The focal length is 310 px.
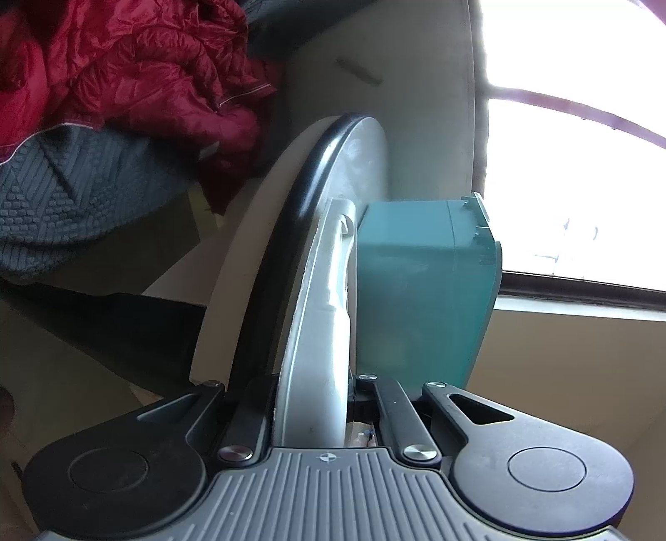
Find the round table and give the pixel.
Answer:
(362, 157)

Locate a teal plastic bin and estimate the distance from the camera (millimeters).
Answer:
(420, 291), 360 millimeters

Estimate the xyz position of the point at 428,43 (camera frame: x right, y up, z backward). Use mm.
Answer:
(269, 667, -615)

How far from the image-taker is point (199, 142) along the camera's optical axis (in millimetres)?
419

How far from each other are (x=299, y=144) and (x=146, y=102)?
0.239 metres

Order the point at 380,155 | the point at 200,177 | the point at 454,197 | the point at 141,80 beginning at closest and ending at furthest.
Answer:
the point at 141,80, the point at 200,177, the point at 380,155, the point at 454,197

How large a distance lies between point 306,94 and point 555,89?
82.3 centimetres

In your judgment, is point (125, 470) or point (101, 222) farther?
point (101, 222)

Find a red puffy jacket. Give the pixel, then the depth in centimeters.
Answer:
(125, 66), 24.8 centimeters

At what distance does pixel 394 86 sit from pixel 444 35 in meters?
0.222

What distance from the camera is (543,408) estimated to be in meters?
1.250

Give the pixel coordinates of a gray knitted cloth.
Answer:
[62, 195]

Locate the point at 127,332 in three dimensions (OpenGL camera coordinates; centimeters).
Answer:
(-18.6, -3.9, -24.3)

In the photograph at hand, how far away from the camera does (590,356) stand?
3.371ft

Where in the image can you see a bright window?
[582, 166]

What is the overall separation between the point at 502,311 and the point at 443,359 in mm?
782

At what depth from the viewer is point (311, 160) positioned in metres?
0.265

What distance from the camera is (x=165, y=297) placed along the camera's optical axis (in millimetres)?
282

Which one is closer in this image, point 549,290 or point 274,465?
point 274,465

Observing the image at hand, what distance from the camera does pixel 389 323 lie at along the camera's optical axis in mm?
400

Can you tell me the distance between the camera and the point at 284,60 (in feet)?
2.353

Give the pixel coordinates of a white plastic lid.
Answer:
(320,333)

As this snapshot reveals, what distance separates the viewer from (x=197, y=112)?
0.388 meters
